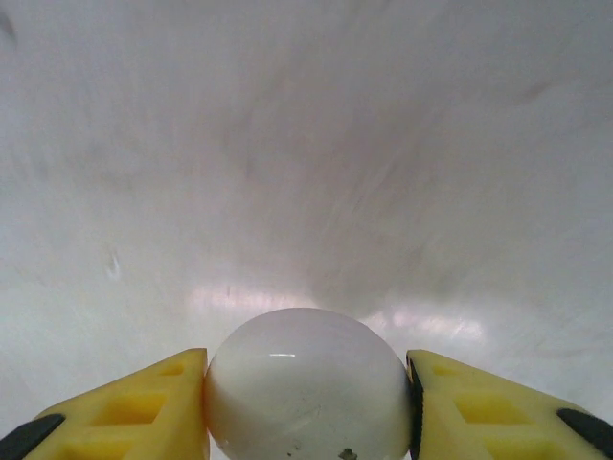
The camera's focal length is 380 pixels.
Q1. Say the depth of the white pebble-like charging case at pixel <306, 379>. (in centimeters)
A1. 7.4 centimeters

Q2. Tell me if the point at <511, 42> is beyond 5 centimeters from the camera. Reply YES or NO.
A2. YES

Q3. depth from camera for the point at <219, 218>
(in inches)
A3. 5.4 inches

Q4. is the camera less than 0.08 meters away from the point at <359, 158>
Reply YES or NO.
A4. NO

